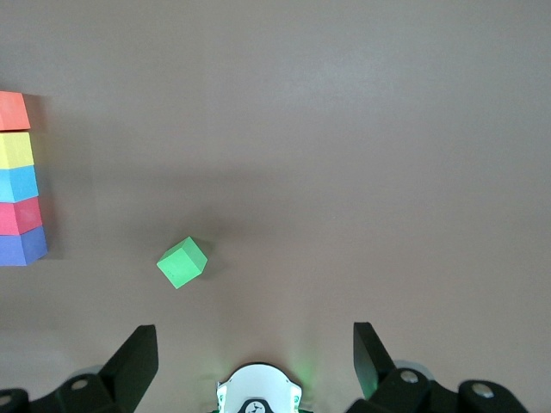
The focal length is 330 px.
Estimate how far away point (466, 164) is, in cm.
61.6
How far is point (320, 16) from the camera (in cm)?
55.2
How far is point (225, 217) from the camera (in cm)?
64.6
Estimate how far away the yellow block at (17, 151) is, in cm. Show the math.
Physical span ≈ 6.0 cm
Edge pixels: (17, 132), (17, 167)
Apparent span = 167 - 132 = 35 px
Depth = focal length · physical span / apparent span = 330 · 6.0 / 35 = 56.6 cm
